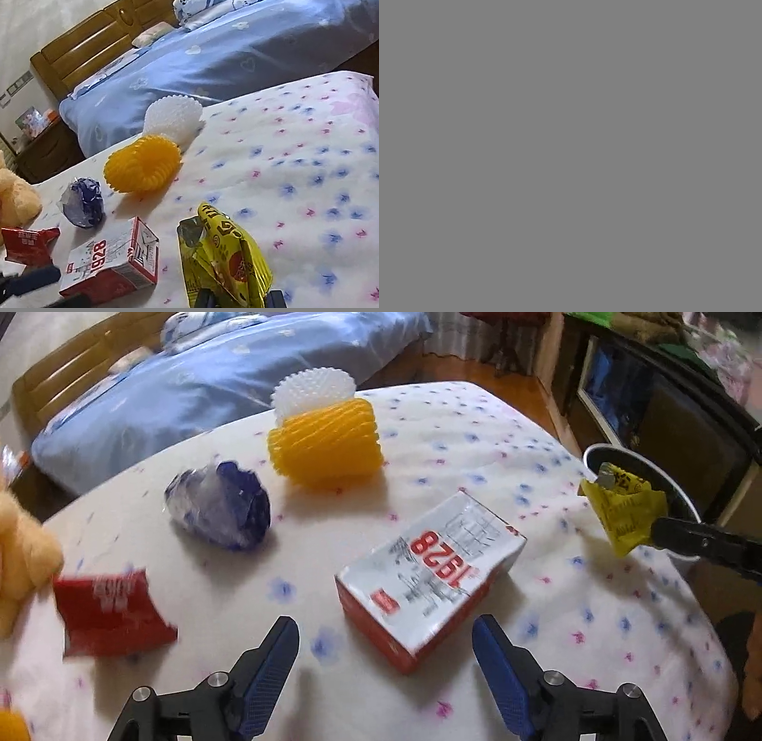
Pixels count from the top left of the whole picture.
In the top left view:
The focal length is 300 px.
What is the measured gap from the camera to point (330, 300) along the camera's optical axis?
0.123 metres

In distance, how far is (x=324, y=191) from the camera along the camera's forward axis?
0.607 ft

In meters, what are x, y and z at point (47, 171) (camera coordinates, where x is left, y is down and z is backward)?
(1.131, 0.079, -2.189)

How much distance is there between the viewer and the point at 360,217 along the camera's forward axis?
0.502 ft

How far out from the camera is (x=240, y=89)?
26.52 inches

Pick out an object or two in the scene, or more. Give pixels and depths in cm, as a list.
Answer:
- carton [113, 264]: 19.5 cm
- yellow snack wrapper [225, 261]: 11.5 cm

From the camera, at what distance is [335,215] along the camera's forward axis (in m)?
0.166

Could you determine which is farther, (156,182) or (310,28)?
(310,28)

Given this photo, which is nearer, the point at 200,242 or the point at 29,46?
the point at 200,242

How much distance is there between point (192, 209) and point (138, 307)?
94 millimetres

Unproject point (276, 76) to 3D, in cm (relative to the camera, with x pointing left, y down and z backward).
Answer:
(-20.7, -20.1, -70.9)

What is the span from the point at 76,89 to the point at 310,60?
1.850m

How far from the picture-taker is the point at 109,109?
0.670 meters

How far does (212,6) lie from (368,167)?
1780 millimetres

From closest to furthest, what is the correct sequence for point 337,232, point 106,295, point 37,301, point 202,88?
point 337,232 < point 106,295 < point 37,301 < point 202,88

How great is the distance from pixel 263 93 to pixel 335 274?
0.284 meters

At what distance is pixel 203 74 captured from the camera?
25.82 inches

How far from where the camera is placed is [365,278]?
0.121 meters
